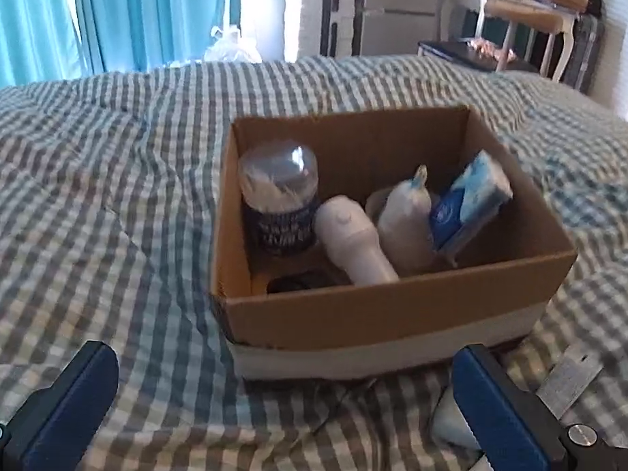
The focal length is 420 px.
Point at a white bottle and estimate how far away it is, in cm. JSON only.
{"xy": [355, 239], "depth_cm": 31.0}
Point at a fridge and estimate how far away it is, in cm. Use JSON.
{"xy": [399, 0], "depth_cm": 174.2}
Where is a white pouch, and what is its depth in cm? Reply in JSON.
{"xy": [405, 218], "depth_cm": 32.3}
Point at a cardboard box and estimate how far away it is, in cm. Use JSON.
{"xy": [403, 300], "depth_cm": 20.9}
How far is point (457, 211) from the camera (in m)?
0.290
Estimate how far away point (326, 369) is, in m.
0.247
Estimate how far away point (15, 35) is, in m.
1.196
